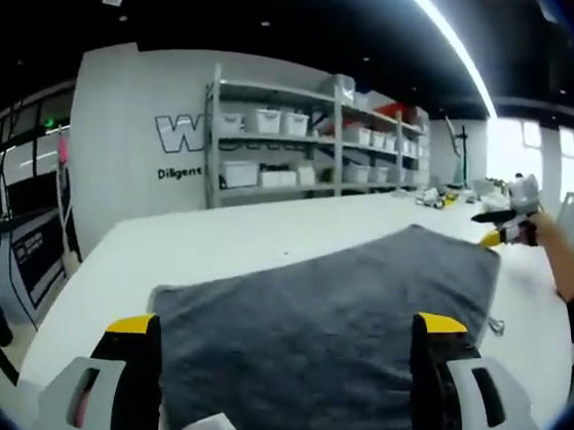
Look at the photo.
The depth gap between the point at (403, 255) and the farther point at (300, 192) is 2.72 meters.
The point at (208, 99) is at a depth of 2.27 meters.
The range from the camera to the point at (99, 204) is 1.78 meters.
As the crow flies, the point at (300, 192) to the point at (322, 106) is 1.28 meters.
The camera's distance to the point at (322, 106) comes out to 2.70 meters.
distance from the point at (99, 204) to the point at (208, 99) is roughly 1.81 meters
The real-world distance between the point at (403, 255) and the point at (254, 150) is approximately 2.58 meters.
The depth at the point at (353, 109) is 2.70 meters.
